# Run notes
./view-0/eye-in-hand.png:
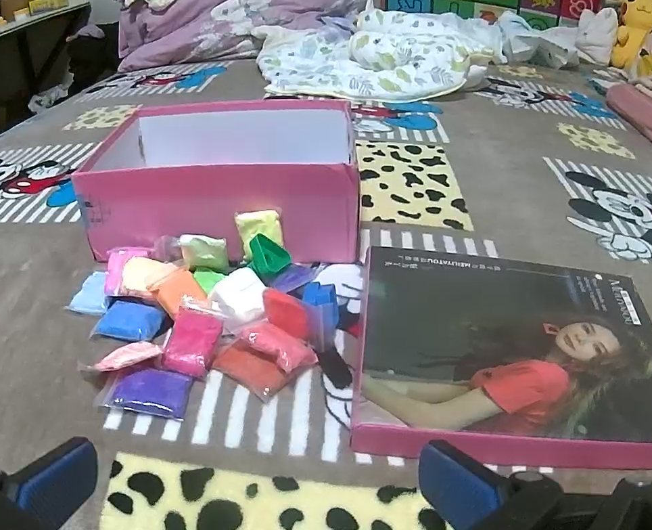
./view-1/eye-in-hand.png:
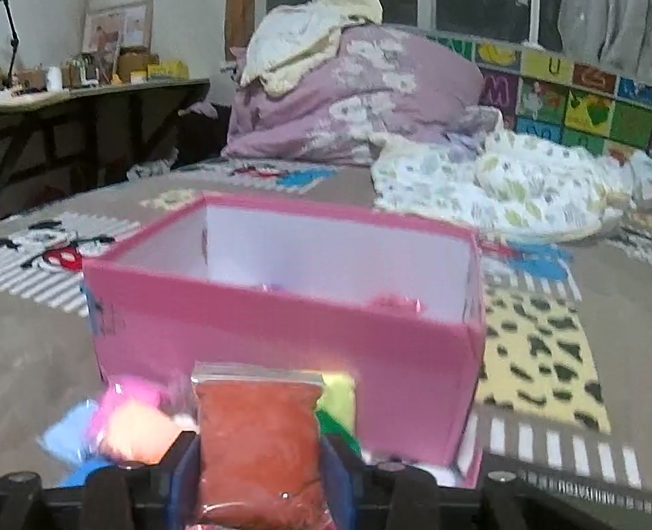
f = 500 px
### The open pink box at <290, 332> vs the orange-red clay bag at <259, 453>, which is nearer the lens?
orange-red clay bag

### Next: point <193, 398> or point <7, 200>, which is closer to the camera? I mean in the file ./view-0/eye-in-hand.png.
point <193, 398>

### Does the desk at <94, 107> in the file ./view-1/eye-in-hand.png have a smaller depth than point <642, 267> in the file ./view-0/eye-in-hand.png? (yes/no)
no

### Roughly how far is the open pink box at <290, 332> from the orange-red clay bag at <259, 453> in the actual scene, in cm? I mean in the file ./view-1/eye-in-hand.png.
17.6

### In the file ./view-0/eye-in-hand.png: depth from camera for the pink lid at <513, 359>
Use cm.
36.9

